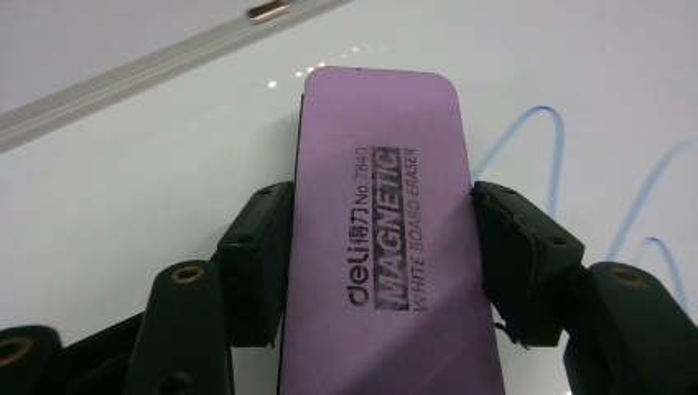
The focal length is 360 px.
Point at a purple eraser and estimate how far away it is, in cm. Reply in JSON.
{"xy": [389, 328], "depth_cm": 7.6}
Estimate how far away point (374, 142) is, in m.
0.10
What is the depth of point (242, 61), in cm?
15.9
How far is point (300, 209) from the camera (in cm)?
8.6
